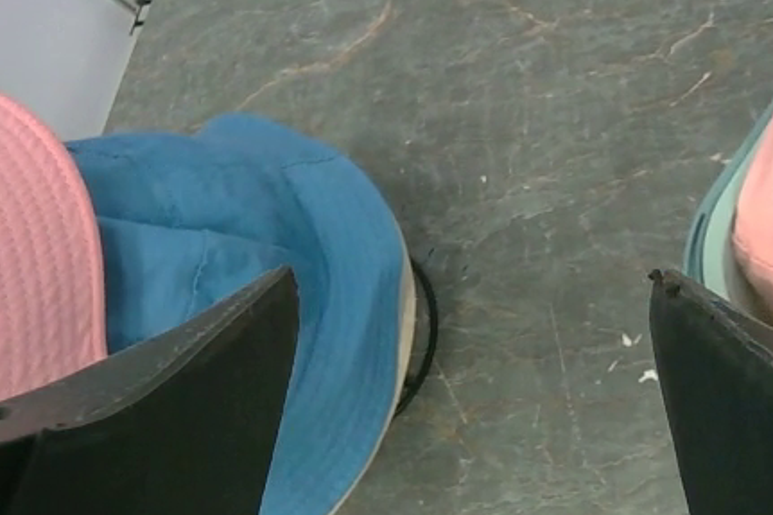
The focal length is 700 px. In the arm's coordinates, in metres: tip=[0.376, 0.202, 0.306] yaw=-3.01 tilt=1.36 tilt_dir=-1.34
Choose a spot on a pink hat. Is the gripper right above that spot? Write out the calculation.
Pink hat: at (4, 252)
Going straight down, the gripper lands at: (698, 449)
Offset right in the image ≈ -0.183 m
Offset up in the image ≈ 0.043 m
Image right, in the arm's axes = (cos(yaw), sin(yaw)) = (cos(-3.01), sin(-3.01)) = (-0.991, -0.131)
Image up, in the arm's axes = (-sin(yaw), cos(yaw)) = (0.131, -0.991)
Move = offset right × image right + offset up × image up = -0.183 × (-0.991, -0.131) + 0.043 × (0.131, -0.991) = (0.187, -0.019) m
New position = tip + move = (0.376, 0.202) + (0.187, -0.019) = (0.563, 0.183) m
Distance to move = √(0.187² + (-0.019)²) = 0.188 m
Lined up (within 0.02 m)? 0.188 ≥ 0.02, so no
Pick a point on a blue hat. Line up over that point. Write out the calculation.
Blue hat: at (235, 201)
Going straight down, the gripper lands at: (698, 449)
Offset right in the image ≈ -0.167 m
Offset up in the image ≈ 0.098 m
Image right, in the arm's axes = (cos(yaw), sin(yaw)) = (cos(-3.01), sin(-3.01)) = (-0.991, -0.131)
Image up, in the arm's axes = (-sin(yaw), cos(yaw)) = (0.131, -0.991)
Move = offset right × image right + offset up × image up = -0.167 × (-0.991, -0.131) + 0.098 × (0.131, -0.991) = (0.178, -0.075) m
New position = tip + move = (0.376, 0.202) + (0.178, -0.075) = (0.554, 0.127) m
Distance to move = √(0.178² + (-0.075)²) = 0.193 m
Lined up before moving (within 0.02 m)? 0.193 ≥ 0.02, so no
